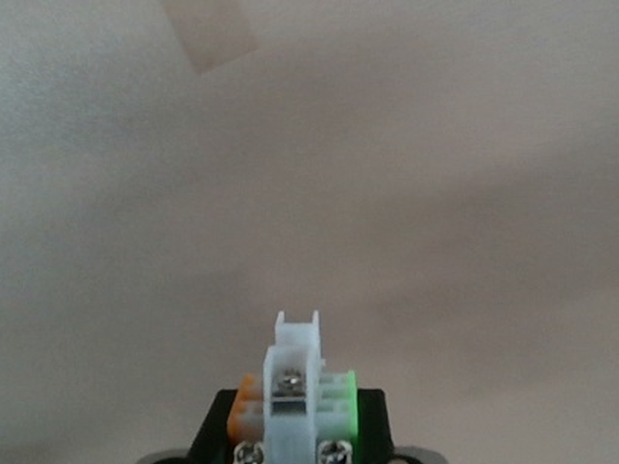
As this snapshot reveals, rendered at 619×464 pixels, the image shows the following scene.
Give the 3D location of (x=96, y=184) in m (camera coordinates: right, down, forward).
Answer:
(-0.076, -0.017, 0.213)

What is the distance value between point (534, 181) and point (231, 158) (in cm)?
10.5

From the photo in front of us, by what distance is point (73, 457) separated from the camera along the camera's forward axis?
0.265 m

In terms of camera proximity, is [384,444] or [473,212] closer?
[384,444]

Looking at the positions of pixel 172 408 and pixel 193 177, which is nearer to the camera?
pixel 193 177

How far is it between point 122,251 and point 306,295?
70 mm

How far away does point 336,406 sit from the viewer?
0.146 metres

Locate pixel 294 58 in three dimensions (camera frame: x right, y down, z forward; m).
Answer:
(-0.005, -0.056, 0.189)

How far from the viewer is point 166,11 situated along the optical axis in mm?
186

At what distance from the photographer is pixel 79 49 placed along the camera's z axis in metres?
0.194

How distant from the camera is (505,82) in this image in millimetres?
186

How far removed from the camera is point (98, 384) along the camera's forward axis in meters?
0.248

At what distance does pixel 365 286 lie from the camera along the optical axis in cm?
22.0

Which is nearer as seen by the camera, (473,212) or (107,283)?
(473,212)

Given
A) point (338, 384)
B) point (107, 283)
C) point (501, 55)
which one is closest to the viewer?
point (338, 384)

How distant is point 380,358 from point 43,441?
0.152 metres

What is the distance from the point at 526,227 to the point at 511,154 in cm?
2.8

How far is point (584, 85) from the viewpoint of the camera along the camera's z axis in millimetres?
184

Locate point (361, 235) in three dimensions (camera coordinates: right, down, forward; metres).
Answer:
(0.019, 0.001, 0.212)

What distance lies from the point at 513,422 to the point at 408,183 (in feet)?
0.369

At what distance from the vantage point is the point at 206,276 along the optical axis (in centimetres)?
22.4

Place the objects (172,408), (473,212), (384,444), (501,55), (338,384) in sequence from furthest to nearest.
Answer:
1. (172,408)
2. (473,212)
3. (501,55)
4. (338,384)
5. (384,444)

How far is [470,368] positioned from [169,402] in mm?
123
